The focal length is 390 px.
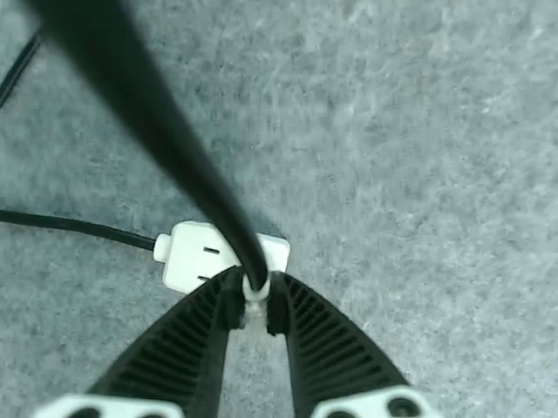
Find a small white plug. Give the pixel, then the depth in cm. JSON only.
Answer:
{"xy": [255, 288], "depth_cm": 12.4}

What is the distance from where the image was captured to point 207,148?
16.7 cm

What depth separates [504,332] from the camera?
6.74 inches

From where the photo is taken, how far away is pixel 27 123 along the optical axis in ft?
0.554

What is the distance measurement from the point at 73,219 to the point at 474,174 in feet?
0.566

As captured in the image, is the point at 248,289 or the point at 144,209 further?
the point at 144,209

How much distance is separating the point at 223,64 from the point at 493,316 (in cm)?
15.7

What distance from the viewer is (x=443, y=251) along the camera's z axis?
0.551ft

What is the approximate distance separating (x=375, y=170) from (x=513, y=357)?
103 millimetres

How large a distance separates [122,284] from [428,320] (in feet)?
0.446

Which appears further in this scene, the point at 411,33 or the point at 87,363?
the point at 87,363

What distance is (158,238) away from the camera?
163 millimetres

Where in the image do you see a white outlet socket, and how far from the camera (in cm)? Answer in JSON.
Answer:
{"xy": [210, 252], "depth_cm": 15.5}

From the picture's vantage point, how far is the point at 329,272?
171 mm

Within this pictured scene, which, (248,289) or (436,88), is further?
(436,88)

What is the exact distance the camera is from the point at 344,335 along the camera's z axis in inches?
3.80

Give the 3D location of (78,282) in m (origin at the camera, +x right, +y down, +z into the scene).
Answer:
(-0.093, 0.033, 0.176)

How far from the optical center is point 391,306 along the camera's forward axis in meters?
0.172

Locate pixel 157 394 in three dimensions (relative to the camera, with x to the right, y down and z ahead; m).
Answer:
(-0.026, 0.037, 0.079)
